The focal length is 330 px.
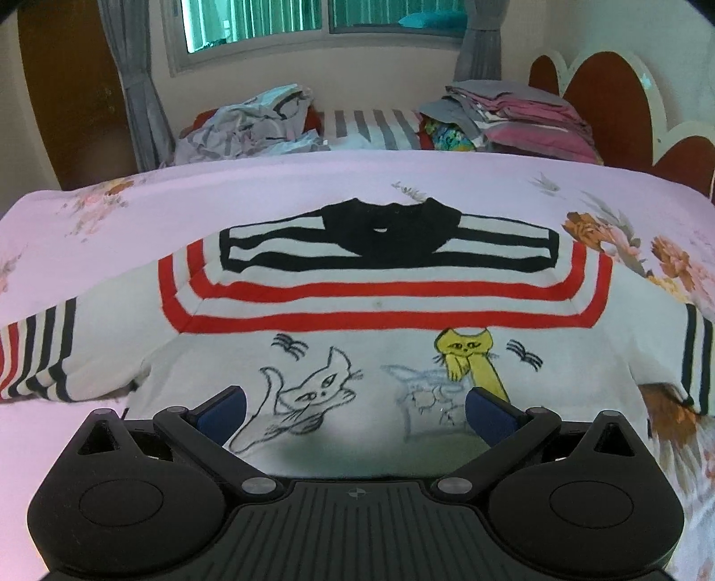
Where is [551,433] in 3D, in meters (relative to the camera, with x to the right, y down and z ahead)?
(0.054, 0.034, 0.078)

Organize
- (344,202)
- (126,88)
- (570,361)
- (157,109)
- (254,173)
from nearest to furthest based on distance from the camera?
(570,361), (344,202), (254,173), (126,88), (157,109)

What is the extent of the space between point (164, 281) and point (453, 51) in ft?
5.97

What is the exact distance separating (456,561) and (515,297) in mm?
280

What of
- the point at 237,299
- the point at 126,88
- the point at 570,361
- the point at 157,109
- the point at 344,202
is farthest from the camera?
the point at 157,109

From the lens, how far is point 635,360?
22.7 cm

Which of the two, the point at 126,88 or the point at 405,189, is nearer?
the point at 405,189

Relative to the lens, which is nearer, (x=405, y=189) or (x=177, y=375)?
(x=177, y=375)

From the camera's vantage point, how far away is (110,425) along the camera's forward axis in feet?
0.23

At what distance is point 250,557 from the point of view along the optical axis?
0.132 ft

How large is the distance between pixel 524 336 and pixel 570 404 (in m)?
0.07

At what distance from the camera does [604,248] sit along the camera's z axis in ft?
1.12

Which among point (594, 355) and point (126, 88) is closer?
point (594, 355)

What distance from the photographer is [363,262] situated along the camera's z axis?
12.54 inches

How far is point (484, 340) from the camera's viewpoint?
0.26 meters

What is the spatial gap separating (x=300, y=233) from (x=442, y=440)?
248mm

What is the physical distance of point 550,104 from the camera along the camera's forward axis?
2.737 ft

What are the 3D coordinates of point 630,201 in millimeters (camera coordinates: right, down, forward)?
(476, -193, 416)

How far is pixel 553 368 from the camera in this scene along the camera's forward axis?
23.3 centimetres

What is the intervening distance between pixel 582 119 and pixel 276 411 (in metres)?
1.28

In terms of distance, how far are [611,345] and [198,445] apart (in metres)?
0.32

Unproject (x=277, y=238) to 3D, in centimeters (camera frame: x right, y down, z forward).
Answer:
(-8.7, -7.6, 33.7)

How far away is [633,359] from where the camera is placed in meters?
0.23
